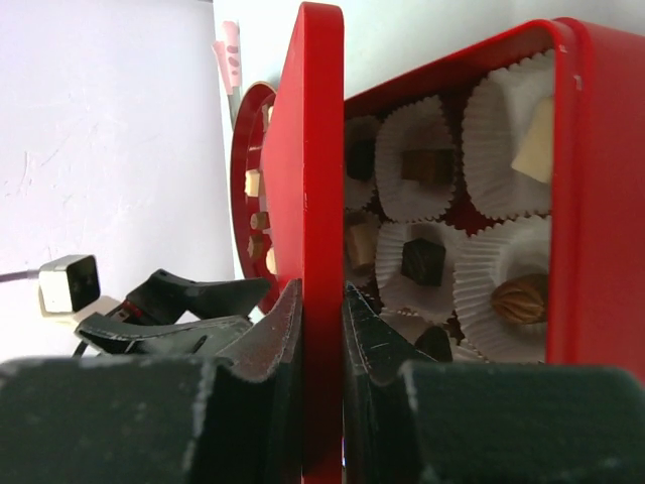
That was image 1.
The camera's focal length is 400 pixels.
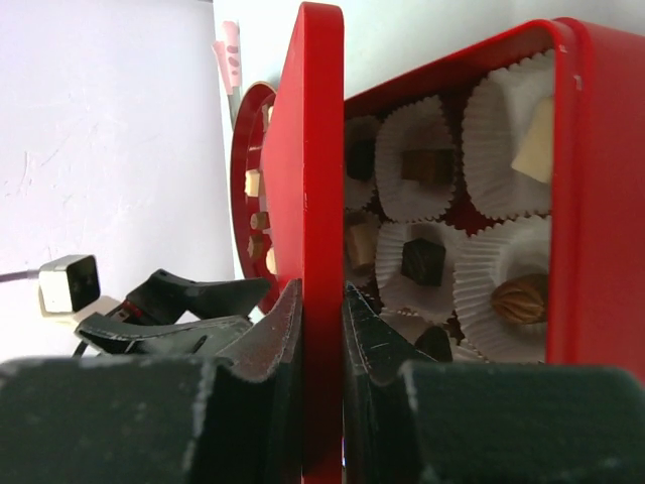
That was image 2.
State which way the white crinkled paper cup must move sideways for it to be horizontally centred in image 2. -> left
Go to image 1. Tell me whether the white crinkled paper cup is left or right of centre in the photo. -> right
